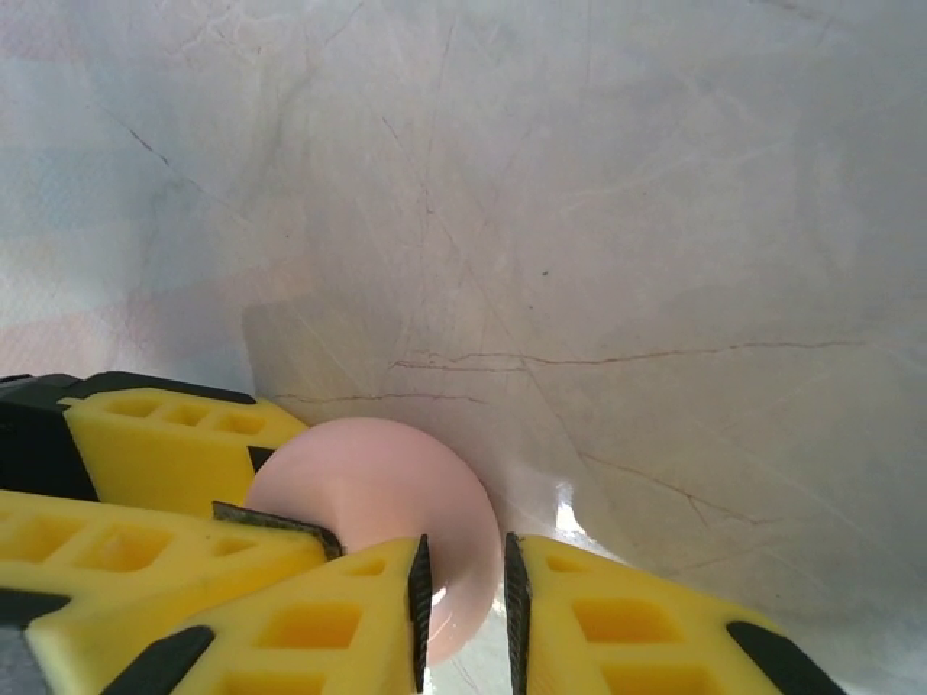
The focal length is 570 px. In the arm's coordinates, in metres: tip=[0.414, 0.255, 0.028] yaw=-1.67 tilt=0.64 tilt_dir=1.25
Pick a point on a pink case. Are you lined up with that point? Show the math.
Pink case: pixel (378, 479)
Spot straight below the gripper: (471, 558)
Offset right in the picture ≈ -0.016 m
Offset up in the picture ≈ 0.011 m
Picture right, in the arm's axes = (cos(yaw), sin(yaw)) = (cos(-1.67), sin(-1.67)) = (-0.099, -0.995)
Picture up, in the arm's axes = (-sin(yaw), cos(yaw)) = (0.995, -0.099)
Move = offset right · picture right + offset up · picture up = -0.016 · (-0.099, -0.995) + 0.011 · (0.995, -0.099) = (0.013, 0.015) m
Goal = tip + move = (0.414, 0.255) + (0.013, 0.015) = (0.427, 0.270) m
Length of the move = √(0.013² + 0.015²) = 0.01985 m
Lined up (within 0.02 m)? 0.01985 < 0.02, so yes
